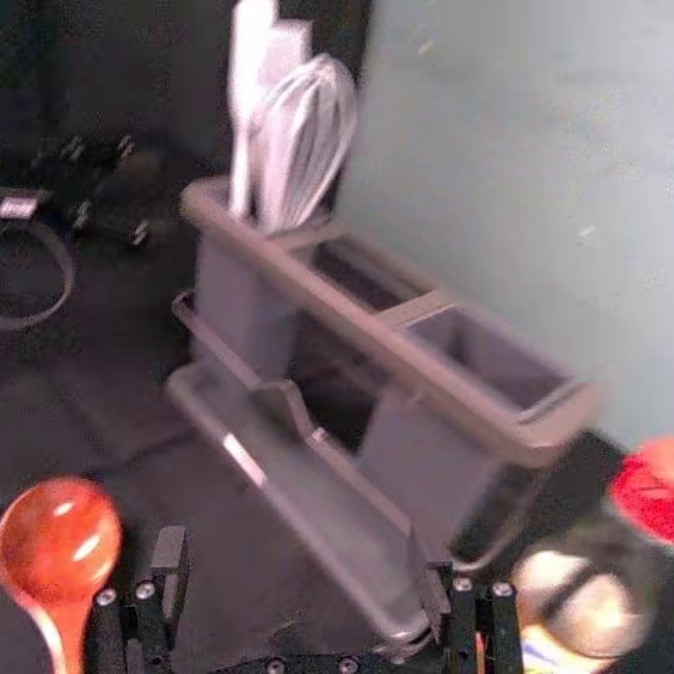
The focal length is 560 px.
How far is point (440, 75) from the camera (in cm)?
79.3
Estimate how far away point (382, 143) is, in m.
0.91
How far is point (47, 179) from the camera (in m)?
0.40
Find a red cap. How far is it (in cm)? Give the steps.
Pixel: (662, 485)
Opposite edges: (659, 438), (659, 539)
Span in the image = 539 - 438 = 101 px
Actual span ≈ 3.4 cm
Distance from the camera = focal length * actual span / span in the image = 560 * 3.4 / 101 = 18.9 cm
